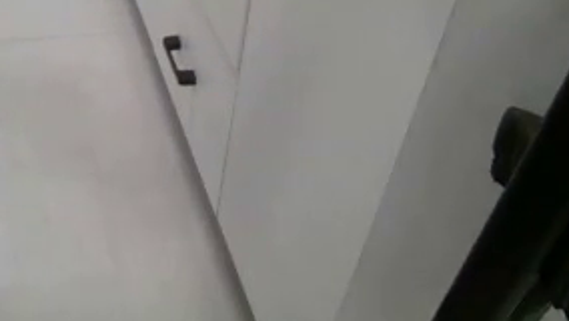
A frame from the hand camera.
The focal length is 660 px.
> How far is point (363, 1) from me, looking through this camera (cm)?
41.1 cm
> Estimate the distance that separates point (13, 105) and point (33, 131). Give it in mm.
76 mm
